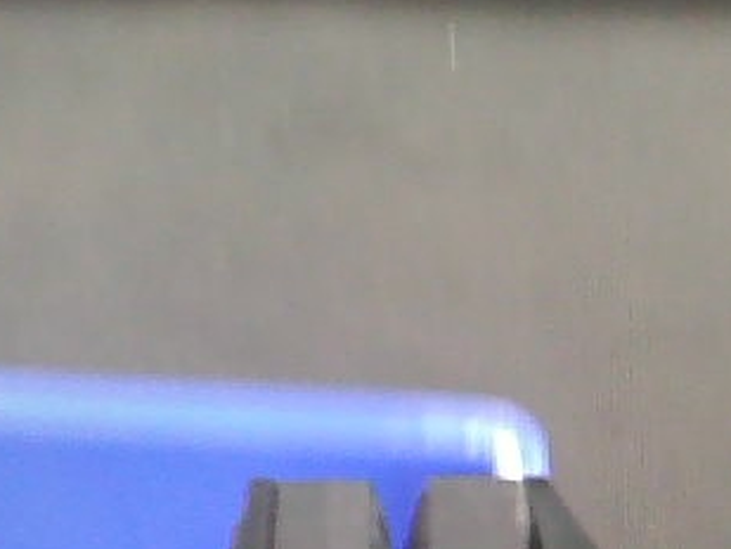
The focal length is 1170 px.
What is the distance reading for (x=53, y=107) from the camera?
2.753 ft

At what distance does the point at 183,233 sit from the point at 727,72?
39.1 cm

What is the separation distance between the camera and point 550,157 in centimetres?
75.1

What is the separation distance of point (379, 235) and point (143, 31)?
313 mm

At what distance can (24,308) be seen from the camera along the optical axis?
691 millimetres

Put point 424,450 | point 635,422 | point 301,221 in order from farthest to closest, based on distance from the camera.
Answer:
point 301,221 → point 635,422 → point 424,450

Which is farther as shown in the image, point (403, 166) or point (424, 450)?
point (403, 166)

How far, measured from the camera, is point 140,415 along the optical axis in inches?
15.29

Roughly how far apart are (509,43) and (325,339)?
0.310 m

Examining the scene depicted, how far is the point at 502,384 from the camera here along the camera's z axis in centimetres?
61.5

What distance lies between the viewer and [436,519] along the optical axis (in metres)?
0.098

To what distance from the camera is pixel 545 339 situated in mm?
636

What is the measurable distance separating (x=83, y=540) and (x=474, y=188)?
37.8 cm

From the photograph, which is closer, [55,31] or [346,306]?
[346,306]

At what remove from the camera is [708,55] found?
824 mm

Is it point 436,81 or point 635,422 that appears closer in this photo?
point 635,422

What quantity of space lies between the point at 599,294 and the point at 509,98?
0.642 ft

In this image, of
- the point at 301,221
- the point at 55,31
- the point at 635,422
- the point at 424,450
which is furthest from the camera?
the point at 55,31

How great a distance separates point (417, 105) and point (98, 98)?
0.761 ft

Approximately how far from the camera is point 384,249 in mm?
701

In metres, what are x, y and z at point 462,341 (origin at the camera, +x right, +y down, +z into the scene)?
(0.053, 0.037, 0.641)

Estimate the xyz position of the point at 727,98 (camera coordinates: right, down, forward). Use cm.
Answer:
(24.4, -12.0, 78.8)

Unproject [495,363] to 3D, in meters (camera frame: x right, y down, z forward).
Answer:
(0.069, 0.047, 0.627)
